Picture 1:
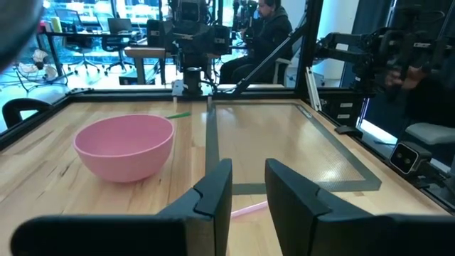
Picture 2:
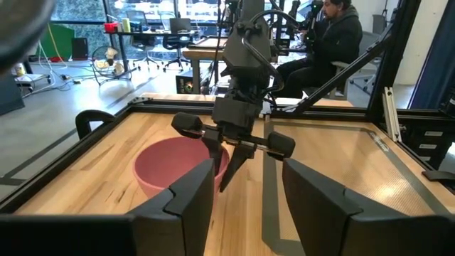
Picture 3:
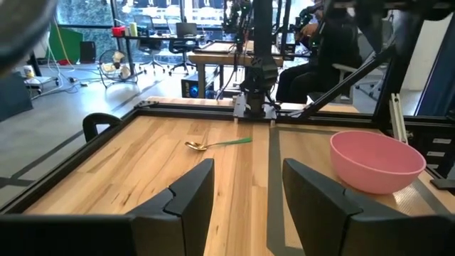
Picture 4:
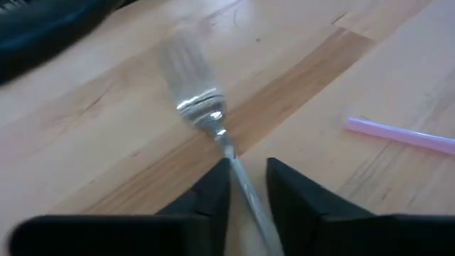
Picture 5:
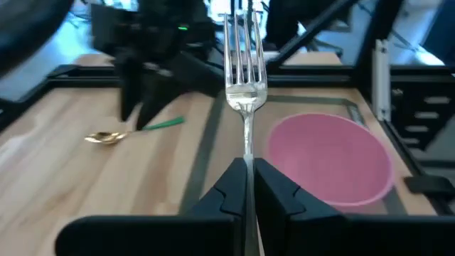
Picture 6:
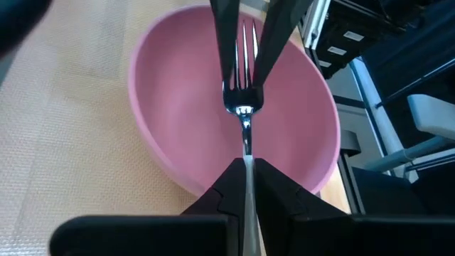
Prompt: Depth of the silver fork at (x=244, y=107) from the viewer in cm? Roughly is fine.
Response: 11cm

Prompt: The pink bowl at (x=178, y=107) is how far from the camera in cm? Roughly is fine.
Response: 20cm

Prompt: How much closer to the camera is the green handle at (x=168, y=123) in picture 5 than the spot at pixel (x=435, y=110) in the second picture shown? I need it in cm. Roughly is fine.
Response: 24cm

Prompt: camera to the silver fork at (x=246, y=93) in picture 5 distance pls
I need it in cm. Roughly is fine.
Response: 11cm

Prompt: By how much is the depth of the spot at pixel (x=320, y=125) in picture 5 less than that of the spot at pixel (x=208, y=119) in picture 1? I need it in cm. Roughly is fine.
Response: 29cm

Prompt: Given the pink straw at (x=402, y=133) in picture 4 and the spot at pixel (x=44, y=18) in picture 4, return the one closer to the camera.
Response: the pink straw at (x=402, y=133) in picture 4

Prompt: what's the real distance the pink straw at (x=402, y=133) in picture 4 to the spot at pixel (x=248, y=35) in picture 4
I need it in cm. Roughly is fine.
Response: 12cm

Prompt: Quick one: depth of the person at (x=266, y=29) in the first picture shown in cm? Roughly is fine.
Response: 184cm

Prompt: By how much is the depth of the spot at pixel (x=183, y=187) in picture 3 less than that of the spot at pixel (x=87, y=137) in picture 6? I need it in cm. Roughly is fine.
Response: 9cm

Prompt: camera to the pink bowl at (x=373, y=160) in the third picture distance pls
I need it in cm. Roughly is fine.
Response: 46cm

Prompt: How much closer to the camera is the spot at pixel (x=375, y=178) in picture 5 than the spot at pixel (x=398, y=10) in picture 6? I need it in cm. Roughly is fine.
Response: 14cm

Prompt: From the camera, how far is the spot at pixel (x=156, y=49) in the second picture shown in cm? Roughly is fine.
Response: 430cm

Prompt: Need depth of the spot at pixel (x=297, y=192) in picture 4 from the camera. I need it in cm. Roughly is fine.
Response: 7cm

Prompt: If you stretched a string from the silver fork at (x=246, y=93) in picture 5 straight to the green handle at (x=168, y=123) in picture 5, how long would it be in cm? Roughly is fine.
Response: 36cm

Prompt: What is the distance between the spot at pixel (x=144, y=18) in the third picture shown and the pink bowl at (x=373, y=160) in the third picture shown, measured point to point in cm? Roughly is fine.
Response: 427cm

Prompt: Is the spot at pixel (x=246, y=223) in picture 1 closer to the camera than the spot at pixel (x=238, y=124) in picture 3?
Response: yes

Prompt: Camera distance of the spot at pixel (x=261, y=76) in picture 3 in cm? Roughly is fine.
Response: 64cm

